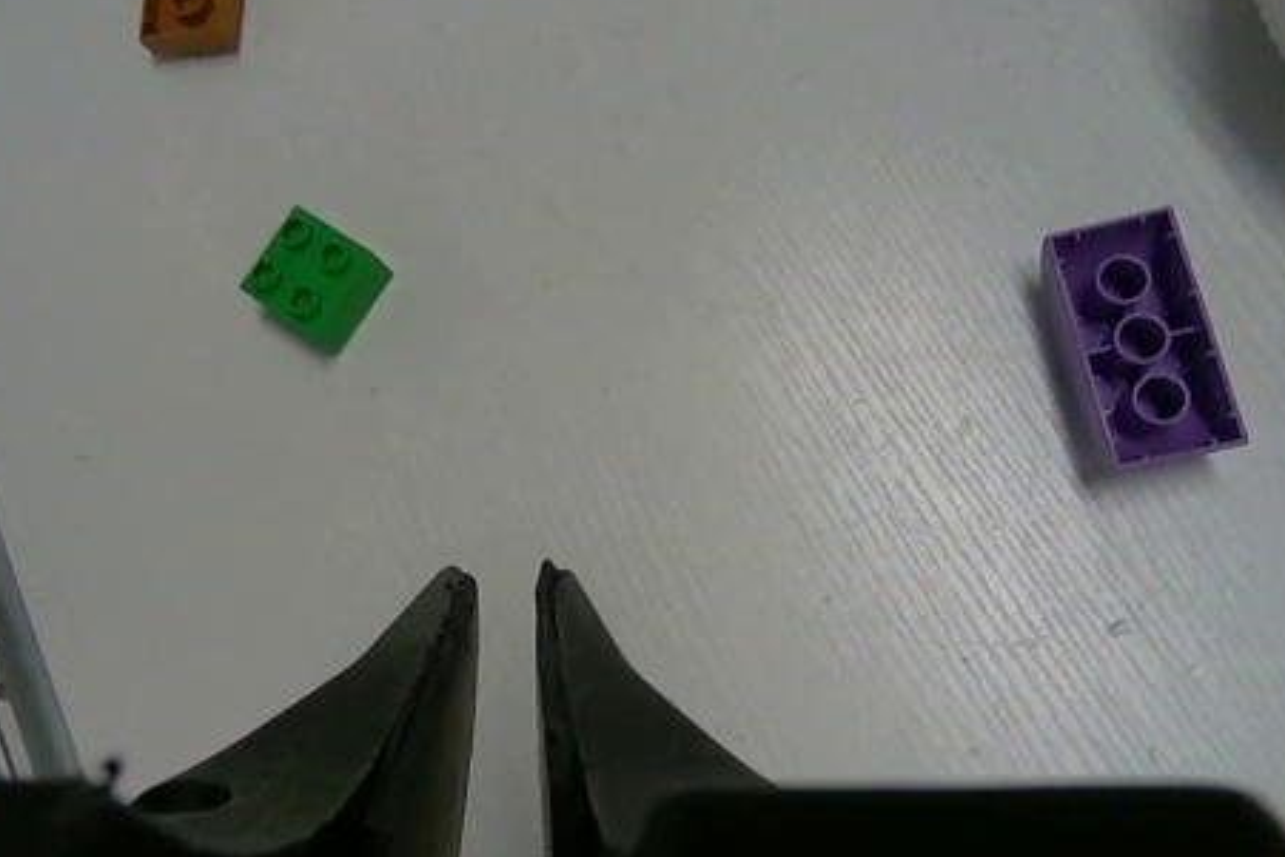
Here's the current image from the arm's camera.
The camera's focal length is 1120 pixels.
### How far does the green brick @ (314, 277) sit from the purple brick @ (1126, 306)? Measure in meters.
About 0.226 meters, straight-line.

